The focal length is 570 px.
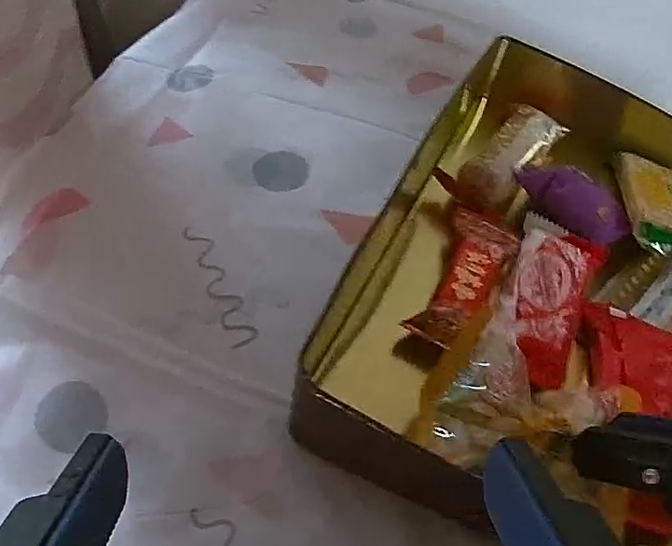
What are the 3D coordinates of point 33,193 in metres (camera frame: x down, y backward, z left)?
(-0.044, -0.280, 0.165)

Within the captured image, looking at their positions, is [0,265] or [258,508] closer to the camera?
[258,508]

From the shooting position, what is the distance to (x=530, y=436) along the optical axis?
20.0 centimetres

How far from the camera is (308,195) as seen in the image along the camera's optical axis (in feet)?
0.996

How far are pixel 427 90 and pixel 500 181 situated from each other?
0.112 meters

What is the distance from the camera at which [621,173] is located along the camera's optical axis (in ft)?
1.064

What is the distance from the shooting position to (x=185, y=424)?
0.727ft

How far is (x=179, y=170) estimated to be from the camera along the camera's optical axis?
0.991 feet

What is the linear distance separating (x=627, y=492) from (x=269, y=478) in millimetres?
144

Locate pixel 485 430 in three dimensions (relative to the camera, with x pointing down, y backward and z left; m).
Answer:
(0.059, -0.202, -0.056)

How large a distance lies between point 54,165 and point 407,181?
0.647 ft

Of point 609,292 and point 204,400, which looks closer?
point 204,400

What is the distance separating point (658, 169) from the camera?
0.324 m

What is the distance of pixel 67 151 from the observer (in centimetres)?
30.0

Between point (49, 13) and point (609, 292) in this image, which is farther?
point (49, 13)

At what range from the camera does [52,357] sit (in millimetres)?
228

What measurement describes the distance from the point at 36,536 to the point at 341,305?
152mm

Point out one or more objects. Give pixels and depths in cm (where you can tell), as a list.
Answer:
- patterned cloth [86,308]: 24.5 cm
- gold tin box [375,280]
